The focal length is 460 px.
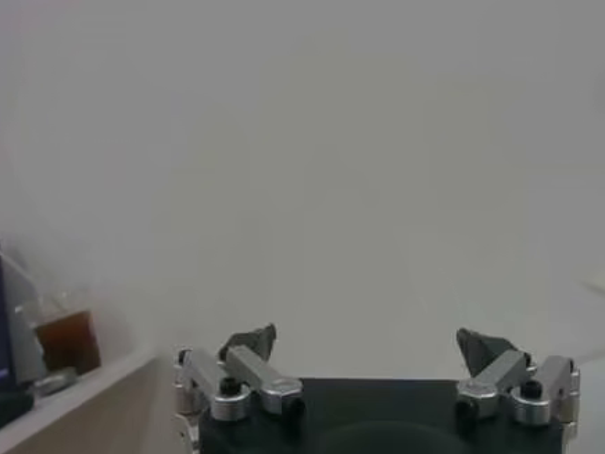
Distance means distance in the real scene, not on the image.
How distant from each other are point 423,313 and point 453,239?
11.2 cm

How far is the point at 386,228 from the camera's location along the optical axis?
64.1cm

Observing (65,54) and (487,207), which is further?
(65,54)

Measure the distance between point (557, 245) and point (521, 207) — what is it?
7.1 cm

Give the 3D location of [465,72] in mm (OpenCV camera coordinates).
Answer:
(224, -211, 608)

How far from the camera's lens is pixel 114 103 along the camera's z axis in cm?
72.2

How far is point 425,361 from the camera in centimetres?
63.7

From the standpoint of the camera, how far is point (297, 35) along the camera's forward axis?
65.5 centimetres

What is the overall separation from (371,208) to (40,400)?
47.8 centimetres

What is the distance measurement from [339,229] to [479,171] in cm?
21.1

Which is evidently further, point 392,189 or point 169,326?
point 169,326

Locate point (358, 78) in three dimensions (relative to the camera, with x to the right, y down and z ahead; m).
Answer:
(0.080, -0.208, 0.639)

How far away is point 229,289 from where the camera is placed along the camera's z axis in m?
0.698

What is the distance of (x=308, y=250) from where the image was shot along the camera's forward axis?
667mm

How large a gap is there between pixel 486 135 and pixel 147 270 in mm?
537

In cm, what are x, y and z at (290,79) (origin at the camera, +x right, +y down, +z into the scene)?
(-1.5, -21.0, 66.0)

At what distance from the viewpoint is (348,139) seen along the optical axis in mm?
646

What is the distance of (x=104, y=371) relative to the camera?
675 millimetres

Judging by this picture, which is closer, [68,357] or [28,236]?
[68,357]

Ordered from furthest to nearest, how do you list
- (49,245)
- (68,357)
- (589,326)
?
1. (49,245)
2. (68,357)
3. (589,326)

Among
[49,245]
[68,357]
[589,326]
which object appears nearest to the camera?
[589,326]

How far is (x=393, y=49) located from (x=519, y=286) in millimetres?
373

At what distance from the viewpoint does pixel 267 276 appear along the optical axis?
68.3cm
